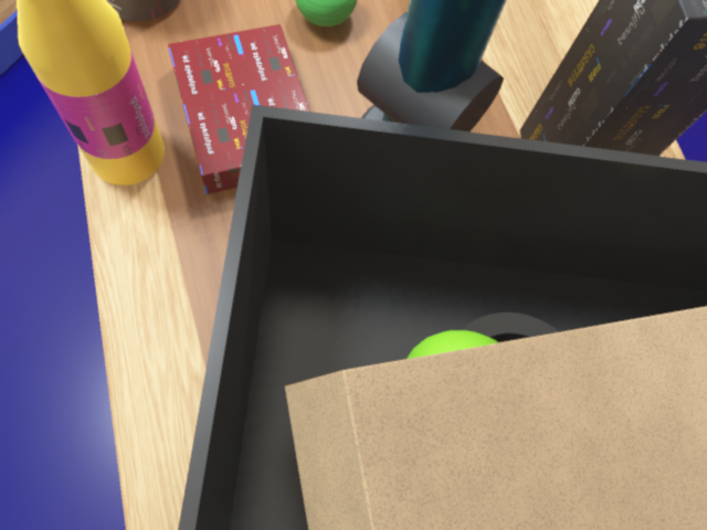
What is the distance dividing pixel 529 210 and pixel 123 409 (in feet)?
1.012

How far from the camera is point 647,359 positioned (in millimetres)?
300

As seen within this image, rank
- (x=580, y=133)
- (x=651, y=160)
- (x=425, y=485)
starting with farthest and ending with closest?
(x=580, y=133) > (x=651, y=160) > (x=425, y=485)

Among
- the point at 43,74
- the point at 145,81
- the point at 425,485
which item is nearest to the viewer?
the point at 425,485

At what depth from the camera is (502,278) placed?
0.493 metres

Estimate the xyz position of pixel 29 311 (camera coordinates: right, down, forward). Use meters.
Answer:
(-0.670, 0.097, 1.290)

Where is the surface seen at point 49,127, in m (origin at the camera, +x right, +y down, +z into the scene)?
(-0.706, -0.319, 1.448)

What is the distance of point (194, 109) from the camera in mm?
490

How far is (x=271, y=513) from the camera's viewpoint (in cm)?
41.6

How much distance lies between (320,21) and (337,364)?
0.982ft

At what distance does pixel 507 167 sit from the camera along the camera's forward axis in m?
0.358

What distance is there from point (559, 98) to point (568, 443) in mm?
295

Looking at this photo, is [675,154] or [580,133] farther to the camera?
[675,154]

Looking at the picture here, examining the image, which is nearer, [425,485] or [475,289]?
[425,485]

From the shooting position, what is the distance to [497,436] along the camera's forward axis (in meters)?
0.253

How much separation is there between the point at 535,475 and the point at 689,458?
0.093 meters

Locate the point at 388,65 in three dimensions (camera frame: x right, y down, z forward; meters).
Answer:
(0.023, -0.129, 0.405)

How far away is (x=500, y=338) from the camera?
441 millimetres

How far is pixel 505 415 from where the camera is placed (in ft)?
0.843

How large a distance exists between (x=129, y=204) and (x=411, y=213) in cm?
22.7

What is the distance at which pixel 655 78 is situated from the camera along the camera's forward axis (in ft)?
1.235

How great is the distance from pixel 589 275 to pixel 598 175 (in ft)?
0.524

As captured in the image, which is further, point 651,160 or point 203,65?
point 203,65
